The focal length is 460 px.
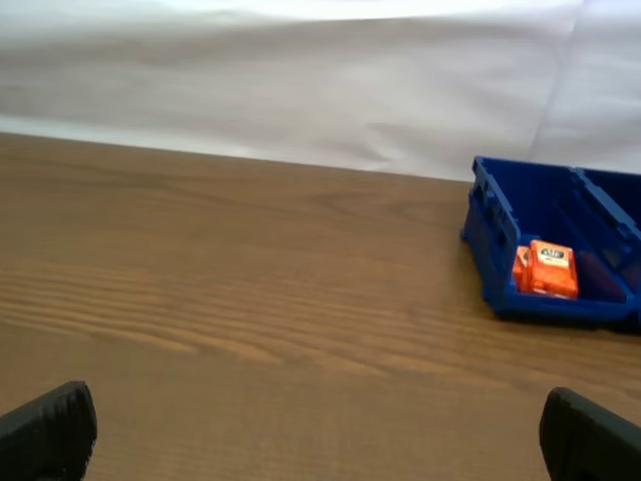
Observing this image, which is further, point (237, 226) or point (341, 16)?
point (341, 16)

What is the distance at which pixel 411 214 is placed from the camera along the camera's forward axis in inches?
20.71

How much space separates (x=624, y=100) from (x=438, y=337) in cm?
38.2

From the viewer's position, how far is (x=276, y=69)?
1.801ft

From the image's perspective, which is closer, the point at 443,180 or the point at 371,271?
the point at 371,271

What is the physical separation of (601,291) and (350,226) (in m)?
0.234

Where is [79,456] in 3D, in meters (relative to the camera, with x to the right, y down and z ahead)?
(-0.050, 0.045, 0.094)

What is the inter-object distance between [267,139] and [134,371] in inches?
14.56

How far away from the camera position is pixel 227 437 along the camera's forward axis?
27.0 centimetres

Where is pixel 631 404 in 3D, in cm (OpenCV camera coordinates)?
(21.2, 11.2, 31.7)

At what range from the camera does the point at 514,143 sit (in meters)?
0.564

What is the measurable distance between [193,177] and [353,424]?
377 mm

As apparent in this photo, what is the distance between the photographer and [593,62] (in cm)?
51.0

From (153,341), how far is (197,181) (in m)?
0.264

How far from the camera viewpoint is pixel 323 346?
1.118ft

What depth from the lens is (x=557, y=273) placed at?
14.87 inches

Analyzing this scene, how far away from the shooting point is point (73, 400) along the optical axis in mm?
92

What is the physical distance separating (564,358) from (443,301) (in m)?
0.099

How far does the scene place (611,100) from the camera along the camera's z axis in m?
0.529

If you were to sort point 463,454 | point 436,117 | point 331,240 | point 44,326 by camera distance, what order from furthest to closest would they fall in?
point 436,117, point 331,240, point 44,326, point 463,454

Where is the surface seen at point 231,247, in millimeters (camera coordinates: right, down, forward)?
(-84, 7, 438)

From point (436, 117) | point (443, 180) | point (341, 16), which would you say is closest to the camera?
point (341, 16)

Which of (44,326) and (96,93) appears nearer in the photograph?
(44,326)
